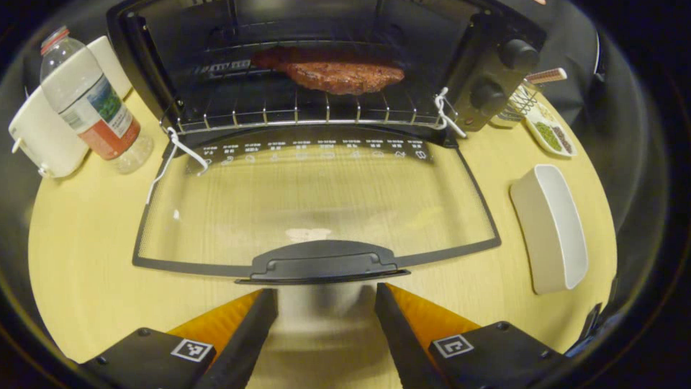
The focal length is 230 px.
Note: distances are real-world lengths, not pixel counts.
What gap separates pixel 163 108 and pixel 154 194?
10.1cm

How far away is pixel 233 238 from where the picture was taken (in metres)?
0.169

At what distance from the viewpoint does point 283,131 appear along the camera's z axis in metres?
0.231

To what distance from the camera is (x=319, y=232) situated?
18.2 centimetres

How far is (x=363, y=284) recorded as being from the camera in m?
0.167

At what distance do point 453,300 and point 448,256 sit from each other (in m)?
0.045

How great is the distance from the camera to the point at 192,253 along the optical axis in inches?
6.17

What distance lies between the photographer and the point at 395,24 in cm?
12.8

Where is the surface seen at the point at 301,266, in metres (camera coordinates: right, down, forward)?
(-0.031, 0.061, 0.162)

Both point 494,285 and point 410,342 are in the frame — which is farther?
point 494,285

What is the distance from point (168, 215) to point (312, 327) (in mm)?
170

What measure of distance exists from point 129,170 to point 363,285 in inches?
11.43

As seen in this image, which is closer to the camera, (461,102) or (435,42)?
(435,42)

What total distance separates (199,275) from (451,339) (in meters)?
0.182

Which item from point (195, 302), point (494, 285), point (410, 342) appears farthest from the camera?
point (494, 285)

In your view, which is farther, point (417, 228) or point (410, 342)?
point (417, 228)

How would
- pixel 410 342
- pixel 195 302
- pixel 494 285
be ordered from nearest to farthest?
pixel 410 342 → pixel 195 302 → pixel 494 285

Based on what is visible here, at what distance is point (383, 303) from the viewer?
0.428ft

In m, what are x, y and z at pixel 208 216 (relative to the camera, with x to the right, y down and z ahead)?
(-0.120, 0.023, 0.175)

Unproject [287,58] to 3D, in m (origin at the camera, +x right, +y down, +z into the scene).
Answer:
(-0.045, -0.129, 0.157)

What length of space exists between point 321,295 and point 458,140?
0.248 m

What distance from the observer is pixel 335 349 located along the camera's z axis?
0.136 meters

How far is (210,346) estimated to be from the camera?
6.1 cm
